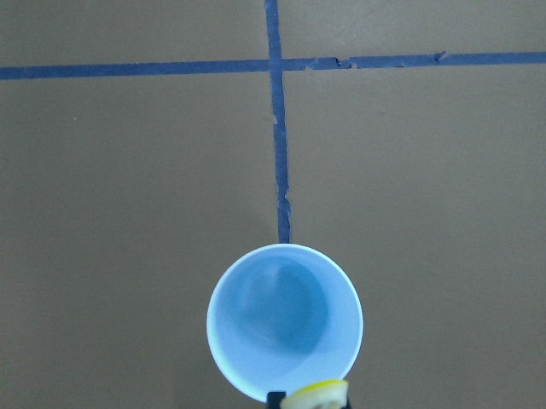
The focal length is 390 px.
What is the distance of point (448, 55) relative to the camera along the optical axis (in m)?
0.31

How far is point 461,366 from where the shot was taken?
274mm

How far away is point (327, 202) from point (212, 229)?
0.09 metres

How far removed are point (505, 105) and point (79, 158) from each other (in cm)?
32.4

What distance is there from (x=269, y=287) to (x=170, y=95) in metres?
0.16

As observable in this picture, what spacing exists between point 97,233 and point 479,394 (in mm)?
289

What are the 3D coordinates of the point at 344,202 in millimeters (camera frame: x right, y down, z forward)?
(51, -1, 289)

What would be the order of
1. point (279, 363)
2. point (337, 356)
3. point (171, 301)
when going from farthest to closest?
1. point (171, 301)
2. point (279, 363)
3. point (337, 356)

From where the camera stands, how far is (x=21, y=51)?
0.965 feet

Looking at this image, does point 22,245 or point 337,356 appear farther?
point 22,245

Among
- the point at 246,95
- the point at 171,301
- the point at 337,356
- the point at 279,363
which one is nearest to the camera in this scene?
the point at 337,356

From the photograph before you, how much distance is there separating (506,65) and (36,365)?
409mm

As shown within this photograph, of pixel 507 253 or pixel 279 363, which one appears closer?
pixel 279 363

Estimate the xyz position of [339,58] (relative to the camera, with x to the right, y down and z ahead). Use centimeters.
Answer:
(5.1, -11.2, 30.5)

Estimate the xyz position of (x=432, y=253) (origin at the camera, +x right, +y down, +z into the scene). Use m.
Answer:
(0.115, 0.036, 0.286)

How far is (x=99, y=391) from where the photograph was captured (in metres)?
0.26

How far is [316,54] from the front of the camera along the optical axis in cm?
30.5

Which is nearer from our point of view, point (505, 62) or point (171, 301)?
point (171, 301)

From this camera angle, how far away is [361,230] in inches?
11.27

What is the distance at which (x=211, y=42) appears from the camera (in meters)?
0.30

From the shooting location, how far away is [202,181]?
287 millimetres

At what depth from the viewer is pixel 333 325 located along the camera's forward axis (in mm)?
241
